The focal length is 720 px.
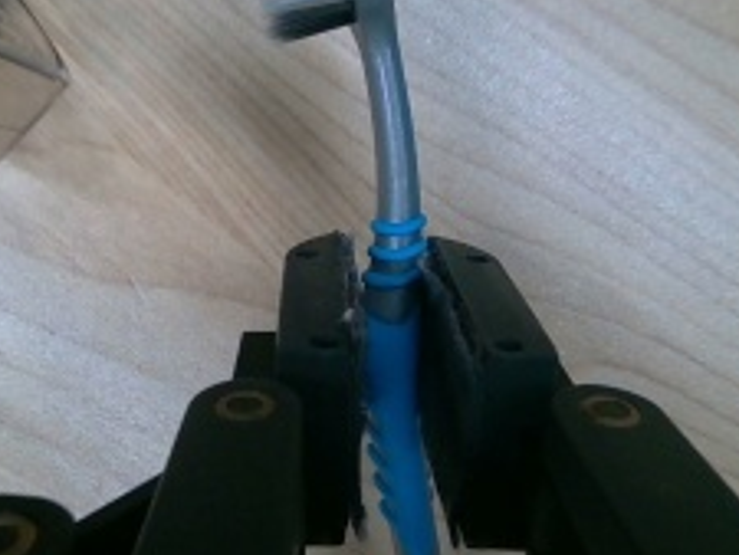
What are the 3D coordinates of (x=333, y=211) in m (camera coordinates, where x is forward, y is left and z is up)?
(0.131, 0.007, 0.012)

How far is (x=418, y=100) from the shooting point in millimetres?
131

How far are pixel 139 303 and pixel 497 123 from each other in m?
0.073

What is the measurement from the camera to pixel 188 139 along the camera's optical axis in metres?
0.129

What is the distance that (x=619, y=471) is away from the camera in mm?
64

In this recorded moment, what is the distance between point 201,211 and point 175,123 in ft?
0.056

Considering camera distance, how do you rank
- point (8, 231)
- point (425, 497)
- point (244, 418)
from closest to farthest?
point (244, 418) → point (425, 497) → point (8, 231)

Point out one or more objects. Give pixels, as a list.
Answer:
- toothbrush (395, 159)

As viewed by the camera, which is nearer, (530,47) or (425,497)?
(425,497)

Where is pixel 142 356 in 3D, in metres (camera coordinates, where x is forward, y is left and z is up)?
(0.130, 0.042, -0.015)

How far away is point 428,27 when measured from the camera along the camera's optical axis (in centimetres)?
13.0

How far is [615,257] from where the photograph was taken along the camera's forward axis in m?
0.133

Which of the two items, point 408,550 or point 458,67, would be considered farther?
point 458,67

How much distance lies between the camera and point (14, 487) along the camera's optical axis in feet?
0.424

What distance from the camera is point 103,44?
12.8 cm

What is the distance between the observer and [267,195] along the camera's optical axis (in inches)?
5.12

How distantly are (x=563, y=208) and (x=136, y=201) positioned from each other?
78mm

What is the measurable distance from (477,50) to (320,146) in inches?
1.32
